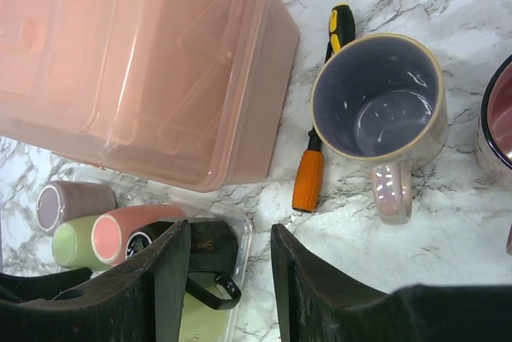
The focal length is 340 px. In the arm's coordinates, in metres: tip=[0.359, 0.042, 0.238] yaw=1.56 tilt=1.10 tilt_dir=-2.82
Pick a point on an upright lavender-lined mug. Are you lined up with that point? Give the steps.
Upright lavender-lined mug: pixel (380, 95)
Where the gripper would land if lowered vertically: (360, 227)
Offset right in the picture ≈ 0.033 m
Offset up in the picture ≈ 0.122 m
Picture right, in the arm's axes = (cos(yaw), sin(yaw)) = (cos(1.56), sin(1.56)) = (0.011, 1.000)
Picture up, in the arm's axes = (-sin(yaw), cos(yaw)) = (-1.000, 0.011)
Move = offset right × picture right + offset up × picture up = 0.033 × (0.011, 1.000) + 0.122 × (-1.000, 0.011) = (-0.122, 0.034) m
Target = tip + move = (0.359, 0.042) + (-0.122, 0.034) = (0.237, 0.076) m
Distance to move = √((-0.122)² + 0.034²) = 0.127 m
Lined up (within 0.02 m)? 0.127 ≥ 0.02, so no
